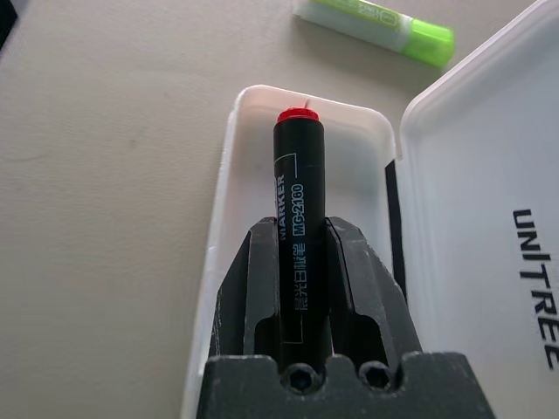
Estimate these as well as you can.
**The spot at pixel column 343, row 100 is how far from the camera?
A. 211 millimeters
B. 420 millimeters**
A

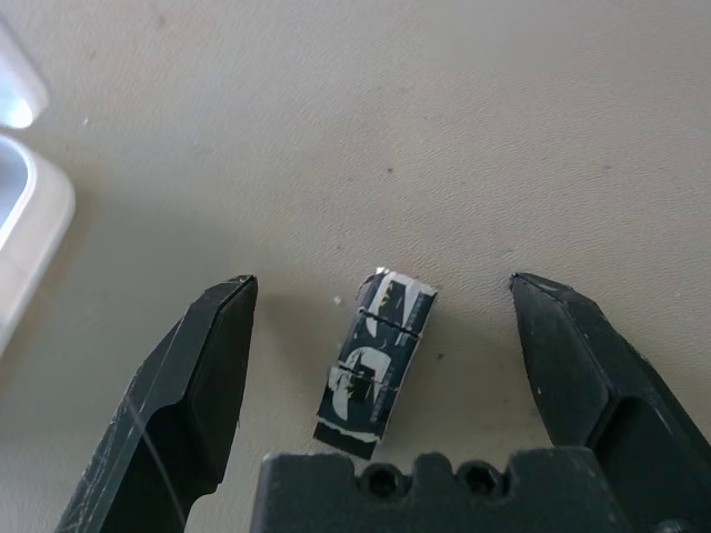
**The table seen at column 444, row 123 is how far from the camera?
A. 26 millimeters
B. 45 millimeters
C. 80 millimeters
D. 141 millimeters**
D

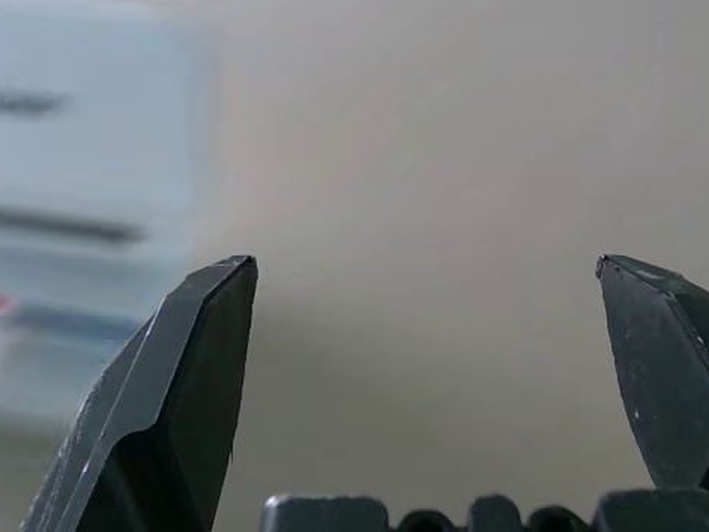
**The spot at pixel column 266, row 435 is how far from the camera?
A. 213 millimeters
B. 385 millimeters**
A

